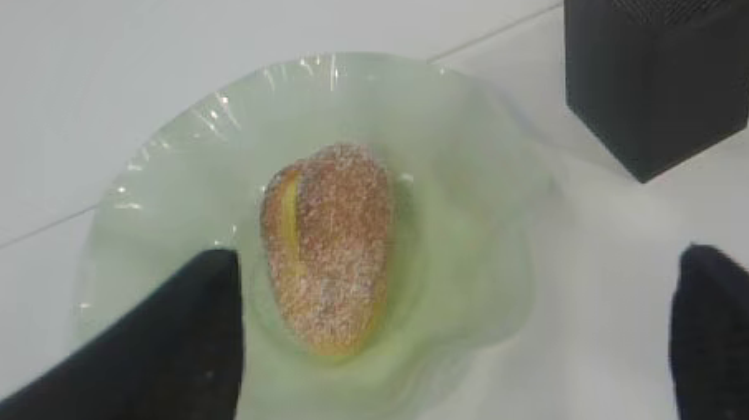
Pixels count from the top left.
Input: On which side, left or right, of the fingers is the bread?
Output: Left.
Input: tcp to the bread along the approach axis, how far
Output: 0.223 metres.
